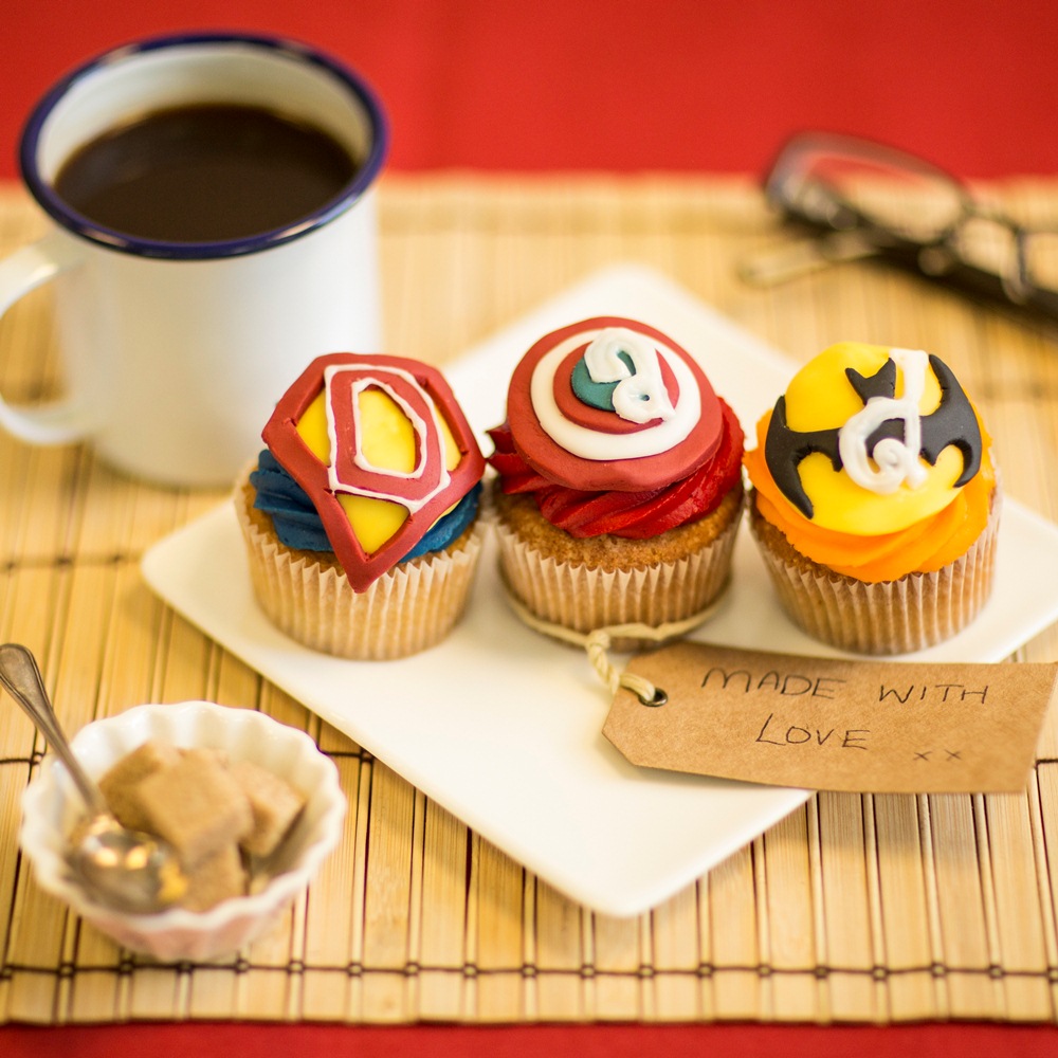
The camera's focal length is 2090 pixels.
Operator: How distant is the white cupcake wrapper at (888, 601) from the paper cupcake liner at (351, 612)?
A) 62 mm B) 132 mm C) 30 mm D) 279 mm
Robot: B
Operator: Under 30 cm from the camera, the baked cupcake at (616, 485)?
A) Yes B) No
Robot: B
